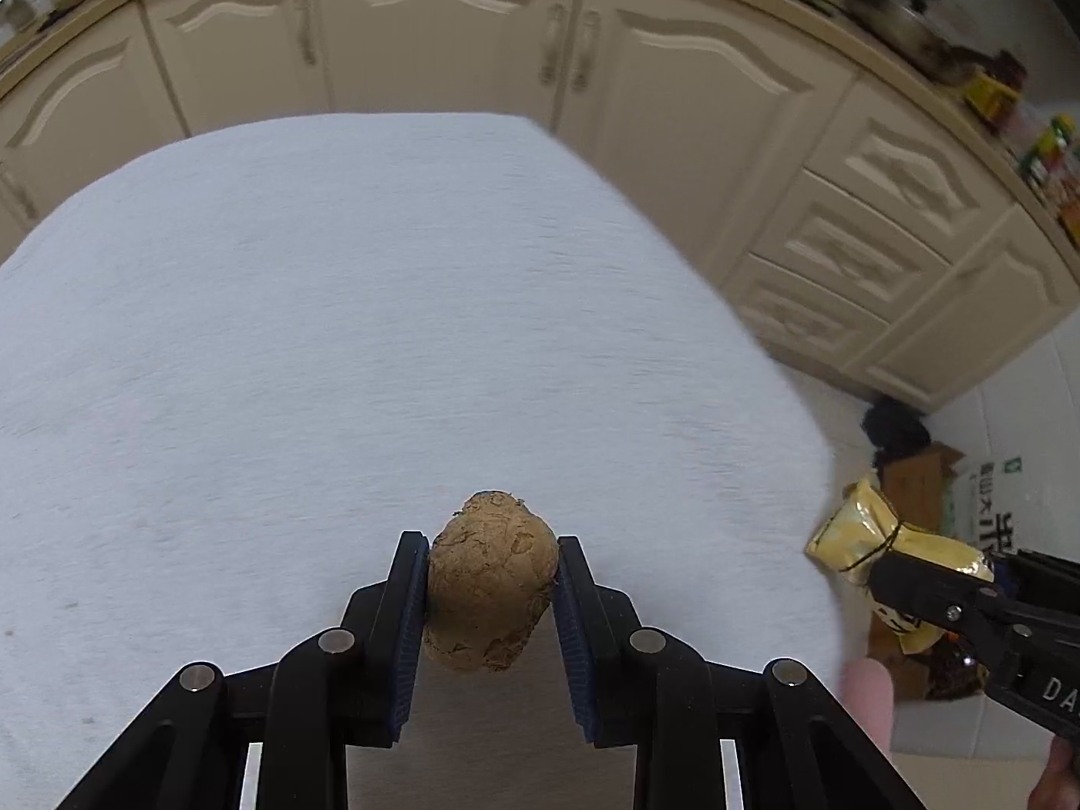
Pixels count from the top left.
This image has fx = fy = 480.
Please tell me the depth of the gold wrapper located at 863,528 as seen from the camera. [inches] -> 4.6 in
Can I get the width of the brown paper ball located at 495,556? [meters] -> 0.027 m
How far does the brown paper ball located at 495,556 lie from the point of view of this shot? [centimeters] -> 9.7 cm
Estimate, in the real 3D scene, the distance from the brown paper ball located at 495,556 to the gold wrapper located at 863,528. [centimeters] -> 12.3 cm
